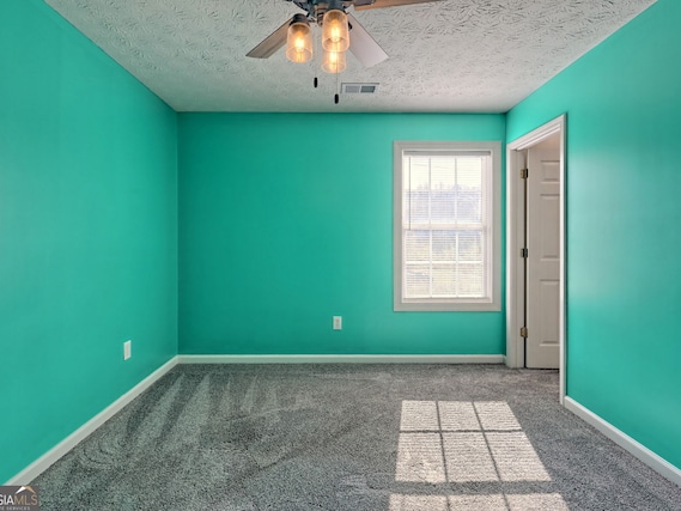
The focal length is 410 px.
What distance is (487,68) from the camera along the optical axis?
2911mm

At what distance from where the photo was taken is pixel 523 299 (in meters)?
3.80

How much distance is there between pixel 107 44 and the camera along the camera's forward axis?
2595mm

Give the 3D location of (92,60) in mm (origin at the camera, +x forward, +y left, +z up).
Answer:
(2580, 1561, 1230)

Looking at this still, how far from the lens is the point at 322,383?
3.43 metres

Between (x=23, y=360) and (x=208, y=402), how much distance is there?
130 cm

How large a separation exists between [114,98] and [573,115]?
3.20 metres

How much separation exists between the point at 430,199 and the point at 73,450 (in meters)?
3.39

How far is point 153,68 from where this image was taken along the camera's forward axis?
9.68ft

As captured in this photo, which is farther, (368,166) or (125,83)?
(368,166)

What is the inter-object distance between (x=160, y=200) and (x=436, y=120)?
268cm

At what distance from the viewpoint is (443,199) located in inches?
159

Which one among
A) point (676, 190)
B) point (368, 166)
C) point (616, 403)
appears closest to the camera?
point (676, 190)

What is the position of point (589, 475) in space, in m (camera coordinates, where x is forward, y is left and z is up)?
(2.03, -1.26, -1.11)

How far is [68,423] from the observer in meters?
2.34

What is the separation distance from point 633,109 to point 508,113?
1.74 meters

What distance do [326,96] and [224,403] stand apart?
2.61 meters

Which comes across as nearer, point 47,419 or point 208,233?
point 47,419

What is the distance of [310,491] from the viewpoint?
1.92 metres

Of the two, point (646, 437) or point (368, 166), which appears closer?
point (646, 437)

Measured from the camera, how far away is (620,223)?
7.69 feet

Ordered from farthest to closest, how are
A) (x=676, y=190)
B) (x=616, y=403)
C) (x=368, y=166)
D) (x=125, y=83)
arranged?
(x=368, y=166), (x=125, y=83), (x=616, y=403), (x=676, y=190)

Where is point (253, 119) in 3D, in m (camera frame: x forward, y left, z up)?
(3.96, 0.85, 1.33)
